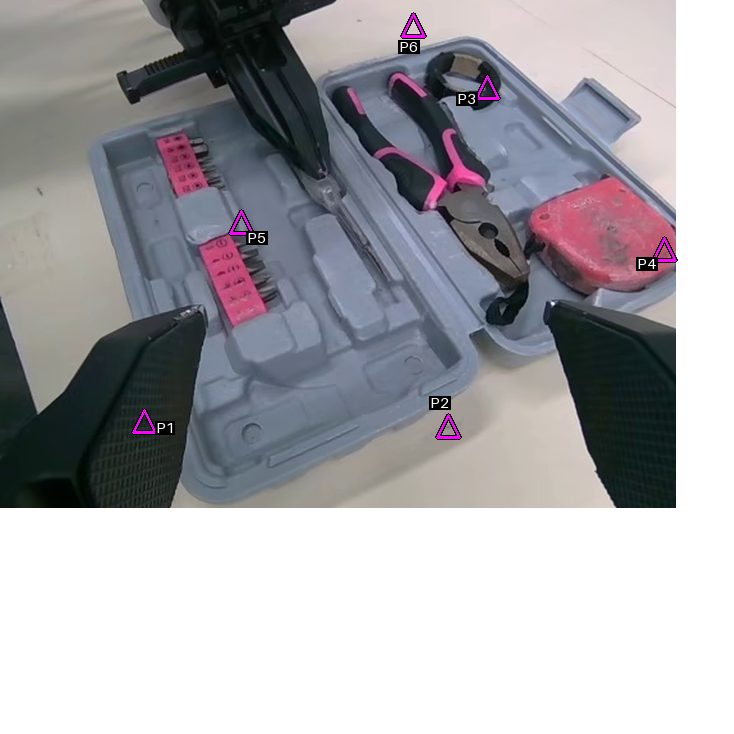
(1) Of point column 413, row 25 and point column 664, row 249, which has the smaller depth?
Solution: Point column 664, row 249
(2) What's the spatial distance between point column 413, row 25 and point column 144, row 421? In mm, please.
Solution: 361 mm
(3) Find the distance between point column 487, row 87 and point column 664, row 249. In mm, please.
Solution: 137 mm
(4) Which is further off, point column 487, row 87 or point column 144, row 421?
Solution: Point column 487, row 87
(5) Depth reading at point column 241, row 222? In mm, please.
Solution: 241 mm
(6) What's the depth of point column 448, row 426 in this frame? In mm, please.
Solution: 195 mm
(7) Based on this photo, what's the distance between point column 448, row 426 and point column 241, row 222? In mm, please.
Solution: 129 mm
